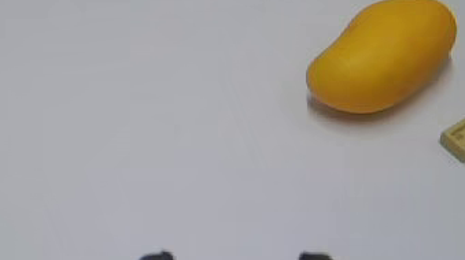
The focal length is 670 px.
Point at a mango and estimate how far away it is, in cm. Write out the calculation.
Location: (399, 40)
Endpoints: (333, 107), (438, 3)
Apparent size = sqrt((438 - 333)^2 + (107 - 3)^2) = 148 px
Physical size: about 10.4 cm
Distance from the camera = focal length * physical size / apparent size = 670 * 10.4 / 148 = 47.1 cm
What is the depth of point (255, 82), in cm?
48.4
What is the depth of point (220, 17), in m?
0.532
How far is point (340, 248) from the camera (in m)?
0.393
